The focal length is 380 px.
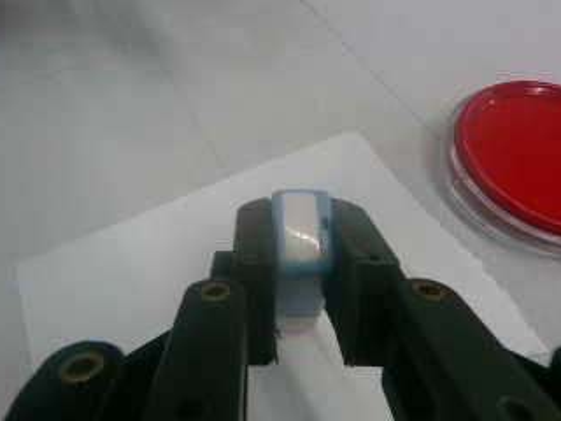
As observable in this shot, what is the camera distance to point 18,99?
0.174 meters

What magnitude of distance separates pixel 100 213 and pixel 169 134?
0.046m

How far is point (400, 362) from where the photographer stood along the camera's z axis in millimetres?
71

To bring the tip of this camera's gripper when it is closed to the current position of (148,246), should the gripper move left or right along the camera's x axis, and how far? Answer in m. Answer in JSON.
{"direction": "left", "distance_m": 0.053}

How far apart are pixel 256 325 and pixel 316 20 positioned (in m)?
0.191

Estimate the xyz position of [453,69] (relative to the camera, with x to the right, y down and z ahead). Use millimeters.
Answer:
(87, -72, 196)

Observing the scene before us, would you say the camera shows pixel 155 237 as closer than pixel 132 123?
Yes

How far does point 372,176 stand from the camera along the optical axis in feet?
0.523

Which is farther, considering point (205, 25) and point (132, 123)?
point (205, 25)

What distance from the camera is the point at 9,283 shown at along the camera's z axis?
12.9cm

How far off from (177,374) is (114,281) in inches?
3.64

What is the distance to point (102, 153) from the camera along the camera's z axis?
0.525 ft

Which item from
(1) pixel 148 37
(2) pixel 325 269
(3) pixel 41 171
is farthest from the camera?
(1) pixel 148 37

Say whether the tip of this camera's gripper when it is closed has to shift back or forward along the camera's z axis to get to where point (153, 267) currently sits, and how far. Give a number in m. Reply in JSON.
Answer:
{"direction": "forward", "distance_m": 0.022}

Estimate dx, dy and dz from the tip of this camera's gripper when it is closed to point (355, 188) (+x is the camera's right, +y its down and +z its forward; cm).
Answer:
(2.6, -1.7, 4.3)

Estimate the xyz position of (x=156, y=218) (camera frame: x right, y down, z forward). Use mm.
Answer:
(-48, 3, 145)

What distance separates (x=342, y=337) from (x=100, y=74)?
0.568 feet

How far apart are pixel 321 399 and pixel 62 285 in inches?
3.76

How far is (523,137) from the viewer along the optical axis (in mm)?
156

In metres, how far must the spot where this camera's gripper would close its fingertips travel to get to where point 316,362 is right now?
0.041

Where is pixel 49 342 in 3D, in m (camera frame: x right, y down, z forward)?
(-0.075, 0.043, 0.120)

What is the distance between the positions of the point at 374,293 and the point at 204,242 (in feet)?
0.262

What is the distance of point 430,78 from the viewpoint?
19.3 centimetres

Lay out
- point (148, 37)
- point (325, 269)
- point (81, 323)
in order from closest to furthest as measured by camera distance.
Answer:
1. point (325, 269)
2. point (81, 323)
3. point (148, 37)

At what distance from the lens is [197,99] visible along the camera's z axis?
179mm

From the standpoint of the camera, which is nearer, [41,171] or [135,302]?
[135,302]

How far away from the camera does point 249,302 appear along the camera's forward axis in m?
0.076
